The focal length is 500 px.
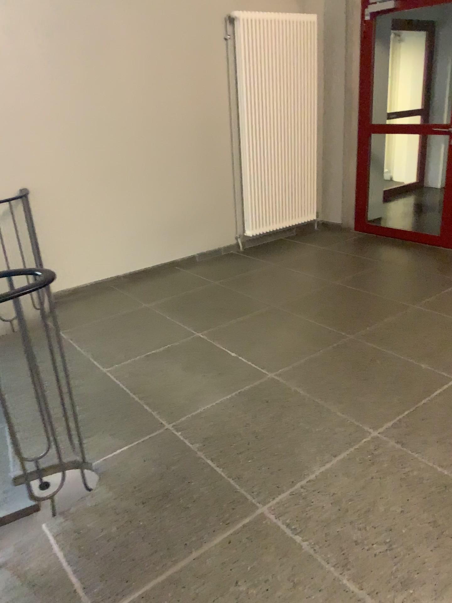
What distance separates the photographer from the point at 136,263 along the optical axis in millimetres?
4516

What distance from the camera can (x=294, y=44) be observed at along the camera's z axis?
474 centimetres

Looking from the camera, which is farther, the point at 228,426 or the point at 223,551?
the point at 228,426

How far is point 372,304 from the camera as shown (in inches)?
142

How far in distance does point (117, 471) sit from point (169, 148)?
3.07 metres

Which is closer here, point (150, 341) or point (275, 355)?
point (275, 355)

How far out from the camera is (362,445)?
218 centimetres

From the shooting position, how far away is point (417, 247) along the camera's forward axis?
15.7 feet

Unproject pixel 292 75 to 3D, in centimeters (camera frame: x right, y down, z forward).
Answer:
(65, -213, 484)

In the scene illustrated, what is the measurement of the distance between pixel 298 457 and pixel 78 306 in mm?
2409

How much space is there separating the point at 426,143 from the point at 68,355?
12.4ft

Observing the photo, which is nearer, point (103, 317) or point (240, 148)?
point (103, 317)

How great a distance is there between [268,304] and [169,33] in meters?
2.40

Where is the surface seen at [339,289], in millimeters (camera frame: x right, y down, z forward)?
(889, -40, 3895)

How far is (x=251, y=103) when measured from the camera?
15.4 ft

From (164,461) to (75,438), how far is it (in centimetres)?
44

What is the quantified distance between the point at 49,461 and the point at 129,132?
2.82 metres

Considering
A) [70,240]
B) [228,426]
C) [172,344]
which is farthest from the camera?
[70,240]

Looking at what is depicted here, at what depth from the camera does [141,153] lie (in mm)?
4262

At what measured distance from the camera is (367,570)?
1.62m

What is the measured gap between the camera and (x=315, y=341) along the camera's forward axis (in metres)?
3.12

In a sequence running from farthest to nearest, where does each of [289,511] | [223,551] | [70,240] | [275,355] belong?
[70,240] > [275,355] > [289,511] > [223,551]

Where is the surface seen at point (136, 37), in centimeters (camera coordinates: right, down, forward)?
(-70, -204, 396)
